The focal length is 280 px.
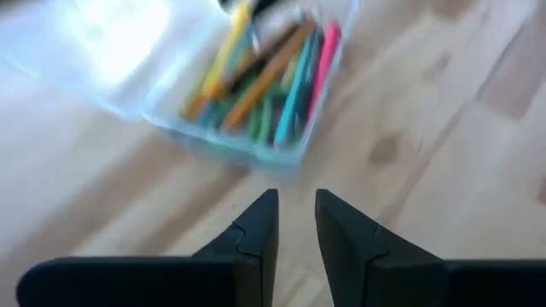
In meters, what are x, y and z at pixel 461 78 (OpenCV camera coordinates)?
(0.182, -0.076, 0.266)

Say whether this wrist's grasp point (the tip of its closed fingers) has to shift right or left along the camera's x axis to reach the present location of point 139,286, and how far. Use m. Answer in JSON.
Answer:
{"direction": "left", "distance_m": 0.027}

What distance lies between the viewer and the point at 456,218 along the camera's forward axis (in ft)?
0.659

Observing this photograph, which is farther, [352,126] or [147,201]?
[352,126]

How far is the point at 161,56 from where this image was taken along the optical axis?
29.0 cm

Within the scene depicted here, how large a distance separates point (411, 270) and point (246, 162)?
0.610 feet

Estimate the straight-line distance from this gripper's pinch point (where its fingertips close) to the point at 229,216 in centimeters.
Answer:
10.7

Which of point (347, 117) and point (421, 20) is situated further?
point (421, 20)

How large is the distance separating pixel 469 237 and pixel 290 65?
0.664ft

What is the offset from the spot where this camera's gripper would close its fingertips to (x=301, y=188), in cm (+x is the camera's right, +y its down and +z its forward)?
(1.0, 0.6, 10.6)

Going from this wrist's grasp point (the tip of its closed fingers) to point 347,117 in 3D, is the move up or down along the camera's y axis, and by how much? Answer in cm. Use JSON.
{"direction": "up", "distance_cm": 5.4}

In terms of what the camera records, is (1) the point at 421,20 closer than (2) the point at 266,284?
No

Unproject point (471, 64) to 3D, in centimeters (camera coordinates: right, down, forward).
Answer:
(19.7, -9.3, 27.5)

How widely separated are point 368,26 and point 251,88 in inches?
6.38

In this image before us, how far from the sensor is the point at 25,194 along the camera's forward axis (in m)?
0.214

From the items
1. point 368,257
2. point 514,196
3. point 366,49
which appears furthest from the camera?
point 366,49

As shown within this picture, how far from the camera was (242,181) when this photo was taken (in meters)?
0.218

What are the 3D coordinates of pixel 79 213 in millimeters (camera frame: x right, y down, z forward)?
(-147, 43, 206)

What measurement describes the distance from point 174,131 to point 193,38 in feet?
0.408

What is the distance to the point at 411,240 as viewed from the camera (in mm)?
194

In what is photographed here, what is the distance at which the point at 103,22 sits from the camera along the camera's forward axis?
319 mm

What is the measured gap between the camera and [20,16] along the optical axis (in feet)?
1.065

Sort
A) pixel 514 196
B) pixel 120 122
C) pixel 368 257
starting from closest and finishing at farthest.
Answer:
pixel 368 257 → pixel 514 196 → pixel 120 122

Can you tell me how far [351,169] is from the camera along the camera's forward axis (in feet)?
0.732

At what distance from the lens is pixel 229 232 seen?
0.231ft

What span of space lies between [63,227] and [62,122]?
103 mm

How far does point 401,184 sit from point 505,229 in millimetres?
76
